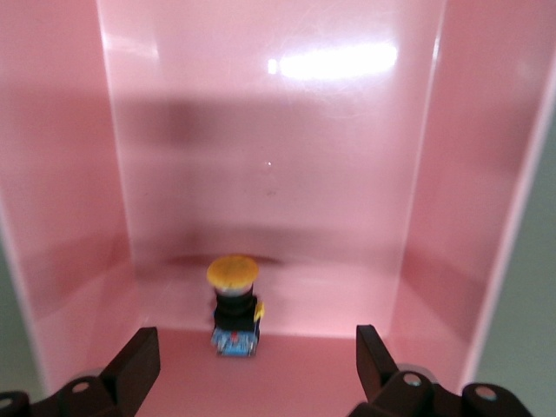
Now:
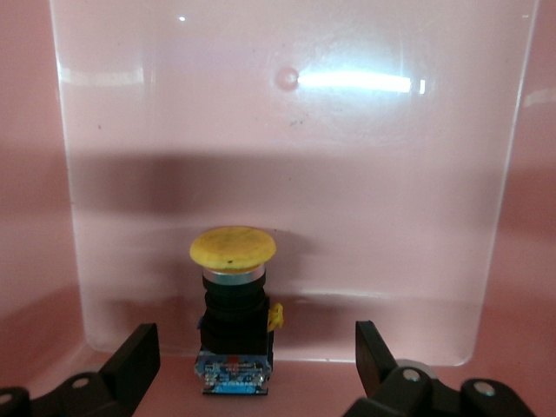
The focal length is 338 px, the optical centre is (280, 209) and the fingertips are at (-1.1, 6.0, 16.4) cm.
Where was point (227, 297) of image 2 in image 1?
[229, 302]
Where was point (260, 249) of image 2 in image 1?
[248, 275]
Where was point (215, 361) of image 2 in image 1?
[224, 336]
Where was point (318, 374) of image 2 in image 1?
[288, 343]
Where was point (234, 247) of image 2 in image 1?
[233, 274]
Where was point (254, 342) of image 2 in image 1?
[246, 326]
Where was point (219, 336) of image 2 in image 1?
[225, 322]
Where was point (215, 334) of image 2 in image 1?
[222, 320]
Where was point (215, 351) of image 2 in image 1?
[223, 328]
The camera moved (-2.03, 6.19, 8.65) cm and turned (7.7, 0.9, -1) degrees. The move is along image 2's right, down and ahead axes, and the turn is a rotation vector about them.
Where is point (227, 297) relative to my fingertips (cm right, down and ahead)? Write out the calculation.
Match in image 1: (229, 302)
Lens distortion: small
Without the rotation = (229, 302) rotated by (-7.7, -0.9, 1) degrees = (219, 352)
Shift in y = 352 - 297 = 55 px
Pixels from centre = 352 - 209 = 143 px
Depth = (focal length · move down - pixels from centre · move ahead) / shift = (338 · 6.19 - 143 · 8.65) / 55 = (2092.22 - 1236.95) / 55 = 855.27 / 55 = 15.6 cm
Right of the camera = (x - centre x) · depth / focal length = (227 - 280) · 15.6 / 338 = -2.4 cm
Down from the camera = (y - centre y) · depth / focal length = (297 - 209) · 15.6 / 338 = 4.1 cm
From the fingertips = (right, down, depth) - fingertips = (-2.4, 4.1, 15.6) - (-1.1, 6.0, 16.4) = (-1.3, -1.9, -0.8) cm
Is that point where the fingertips would close? no
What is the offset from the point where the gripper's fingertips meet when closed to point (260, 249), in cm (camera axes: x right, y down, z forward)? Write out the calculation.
Match in image 1: (248, 275)
Lens distortion: small
Without the rotation = (248, 275) rotated by (-7.7, -0.9, 1) degrees = (240, 323)
Shift in y = 323 - 249 = 74 px
Pixels from centre = 323 - 209 = 114 px
Depth = (focal length · move down - pixels from centre · move ahead) / shift = (338 · 6.19 - 114 · 8.65) / 74 = (2092.22 - 986.1) / 74 = 1106.12 / 74 = 14.9 cm
Right of the camera = (x - centre x) · depth / focal length = (260 - 280) · 14.9 / 338 = -0.9 cm
Down from the camera = (y - centre y) · depth / focal length = (249 - 209) · 14.9 / 338 = 1.8 cm
From the fingertips = (right, down, depth) - fingertips = (-0.9, 1.8, 14.9) - (-1.1, 6.0, 16.4) = (0.2, -4.2, -1.5) cm
Is that point where the fingertips would close? no
